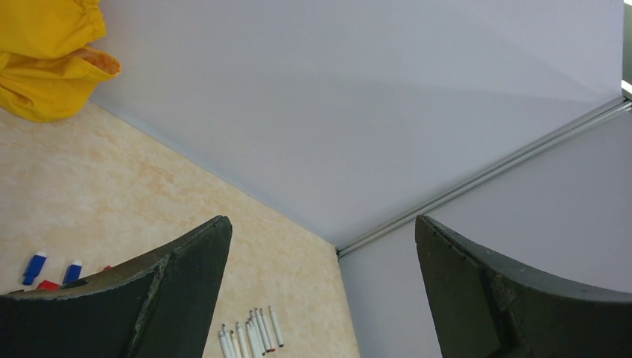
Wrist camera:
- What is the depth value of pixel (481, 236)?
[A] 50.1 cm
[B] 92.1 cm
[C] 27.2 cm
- B
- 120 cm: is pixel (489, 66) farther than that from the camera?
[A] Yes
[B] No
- B
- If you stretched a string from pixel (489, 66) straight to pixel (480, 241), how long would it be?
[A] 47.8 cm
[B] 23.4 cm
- A
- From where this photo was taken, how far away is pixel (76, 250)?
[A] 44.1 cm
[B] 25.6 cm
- A
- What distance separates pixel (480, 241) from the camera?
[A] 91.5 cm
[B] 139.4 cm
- A
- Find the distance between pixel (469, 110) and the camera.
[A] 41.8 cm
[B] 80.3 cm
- B
